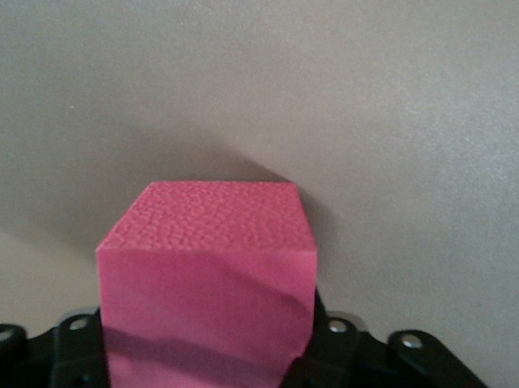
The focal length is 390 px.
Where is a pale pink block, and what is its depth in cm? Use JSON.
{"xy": [207, 263], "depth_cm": 10.4}
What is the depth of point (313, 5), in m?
0.145
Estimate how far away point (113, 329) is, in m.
0.108
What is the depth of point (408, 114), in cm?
15.0
